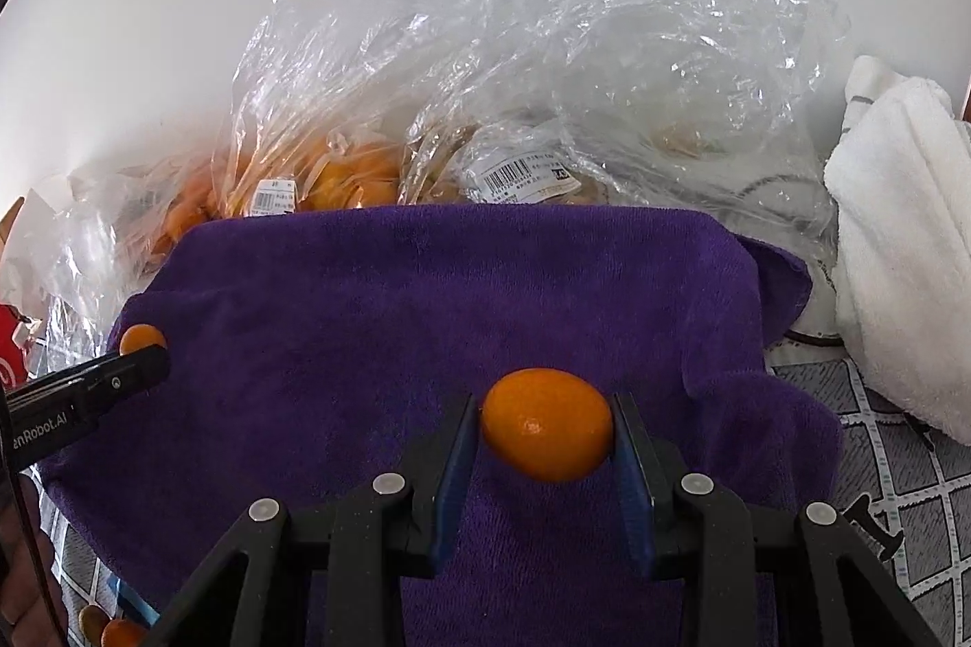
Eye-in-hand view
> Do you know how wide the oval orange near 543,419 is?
3.4 centimetres.
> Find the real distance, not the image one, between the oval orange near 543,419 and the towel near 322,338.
14.1 centimetres.
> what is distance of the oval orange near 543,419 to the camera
9.9 centimetres.
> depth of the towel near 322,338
18.8 centimetres.
